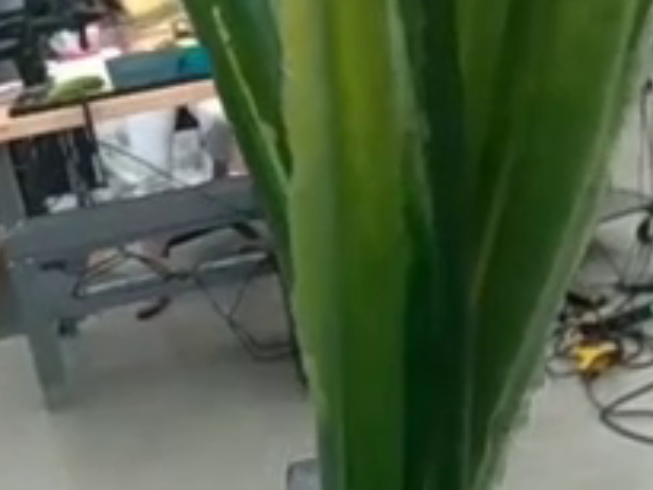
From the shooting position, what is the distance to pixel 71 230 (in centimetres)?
280.8

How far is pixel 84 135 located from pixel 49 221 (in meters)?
0.293

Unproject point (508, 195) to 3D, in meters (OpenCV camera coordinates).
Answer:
(0.013, -0.003, 0.074)

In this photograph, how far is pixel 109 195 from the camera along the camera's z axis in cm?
295.6

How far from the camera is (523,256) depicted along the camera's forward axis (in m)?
0.075

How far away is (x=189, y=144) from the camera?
3.220 meters

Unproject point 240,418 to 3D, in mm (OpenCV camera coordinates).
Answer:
(-230, 460, 2689)

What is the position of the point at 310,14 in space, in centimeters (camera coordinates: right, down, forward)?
(-0.1, -1.5, 7.1)

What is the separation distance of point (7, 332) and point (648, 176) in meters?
2.456

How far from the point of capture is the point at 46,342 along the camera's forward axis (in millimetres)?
2927

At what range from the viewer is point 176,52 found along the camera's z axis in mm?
2781

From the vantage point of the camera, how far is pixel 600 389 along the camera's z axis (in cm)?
259.8

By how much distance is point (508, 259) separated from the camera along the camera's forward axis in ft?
0.246

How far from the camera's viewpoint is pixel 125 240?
9.366ft
